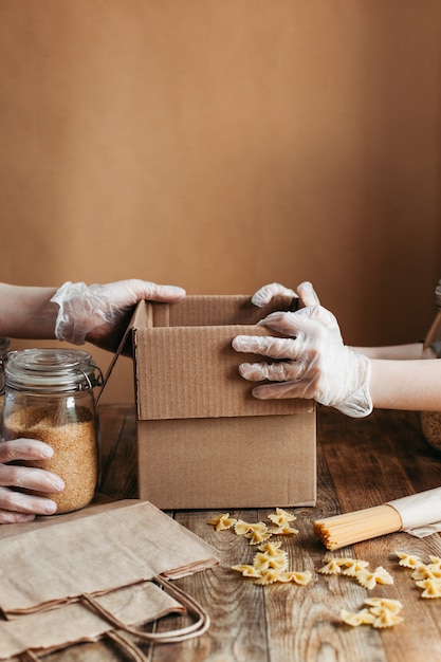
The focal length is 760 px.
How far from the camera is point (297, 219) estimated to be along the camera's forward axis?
1764 millimetres

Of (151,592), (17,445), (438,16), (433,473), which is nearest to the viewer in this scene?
(151,592)

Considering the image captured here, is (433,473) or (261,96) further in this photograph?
(261,96)

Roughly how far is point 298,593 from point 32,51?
1340 millimetres

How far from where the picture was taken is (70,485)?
110cm

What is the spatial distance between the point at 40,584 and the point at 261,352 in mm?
420

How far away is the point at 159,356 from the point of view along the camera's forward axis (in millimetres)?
1068

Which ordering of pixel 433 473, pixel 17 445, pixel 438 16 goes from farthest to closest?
pixel 438 16
pixel 433 473
pixel 17 445

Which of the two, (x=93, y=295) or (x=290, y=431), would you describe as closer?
(x=290, y=431)

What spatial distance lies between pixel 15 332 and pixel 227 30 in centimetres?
82

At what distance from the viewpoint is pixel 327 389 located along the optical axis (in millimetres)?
1089

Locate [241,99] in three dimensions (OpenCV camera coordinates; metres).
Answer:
(0.05, -0.53, 1.72)

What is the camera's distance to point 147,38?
1.70 metres

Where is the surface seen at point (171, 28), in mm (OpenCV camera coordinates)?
(-109, -679, 1694)

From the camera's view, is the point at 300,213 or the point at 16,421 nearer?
the point at 16,421

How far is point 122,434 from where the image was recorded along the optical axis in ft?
5.02

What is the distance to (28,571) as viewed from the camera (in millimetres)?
903

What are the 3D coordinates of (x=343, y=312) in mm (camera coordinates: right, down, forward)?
(291, -44, 1794)

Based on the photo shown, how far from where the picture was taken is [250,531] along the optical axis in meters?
1.08

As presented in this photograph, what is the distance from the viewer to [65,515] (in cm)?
110

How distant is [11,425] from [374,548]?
55cm

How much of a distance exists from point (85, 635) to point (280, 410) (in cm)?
43

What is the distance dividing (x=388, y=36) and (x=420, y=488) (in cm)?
101
